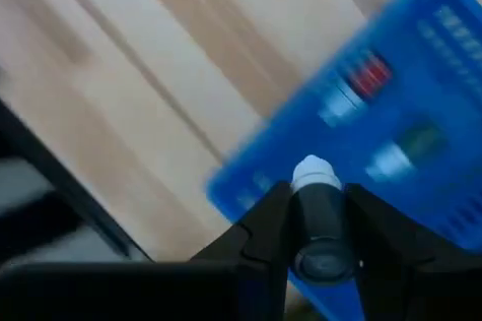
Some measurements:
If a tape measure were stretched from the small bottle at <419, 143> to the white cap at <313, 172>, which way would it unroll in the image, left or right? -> Left
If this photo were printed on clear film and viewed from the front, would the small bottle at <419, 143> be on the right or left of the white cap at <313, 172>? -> Right
